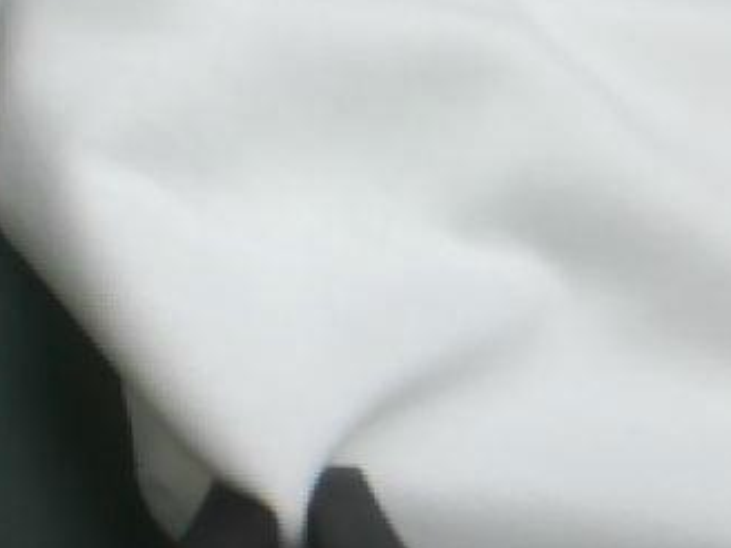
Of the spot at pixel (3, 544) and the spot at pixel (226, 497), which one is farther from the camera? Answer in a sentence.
Of the spot at pixel (226, 497) and the spot at pixel (3, 544), the one farther from the camera is the spot at pixel (3, 544).
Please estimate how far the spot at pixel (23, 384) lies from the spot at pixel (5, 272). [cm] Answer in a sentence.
From the spot at pixel (23, 384) to the spot at pixel (5, 272) it is 2.0cm.
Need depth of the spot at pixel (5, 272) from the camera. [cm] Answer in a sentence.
The camera sees the spot at pixel (5, 272) at a depth of 19.1cm.
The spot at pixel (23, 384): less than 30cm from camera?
Yes.
